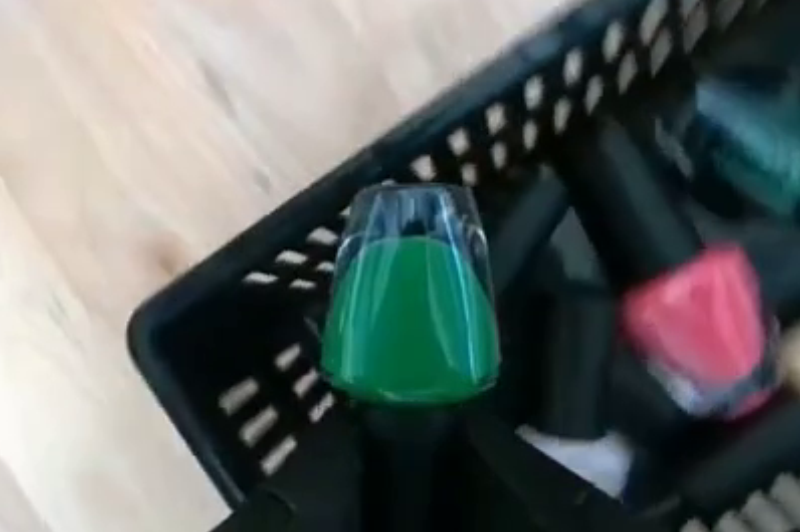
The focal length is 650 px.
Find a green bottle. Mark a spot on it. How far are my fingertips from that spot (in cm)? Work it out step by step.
Where the fingertips would meet: at (400, 433), depth ≈ 10.9 cm
Green bottle: at (411, 328), depth ≈ 8.7 cm
Ahead = object depth − fingertip depth = 8.7 − 10.9 = -2.2 cm
Right of the fingertips ≈ -0.1 cm
Down from the fingertips ≈ -1.8 cm
Distance = √(ahead² + right² + down²) = √((-2.2)² + (-0.1)² + (-1.8)²) = 2.8 cm
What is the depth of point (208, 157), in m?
0.155
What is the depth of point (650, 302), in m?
0.125
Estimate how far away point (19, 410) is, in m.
0.175
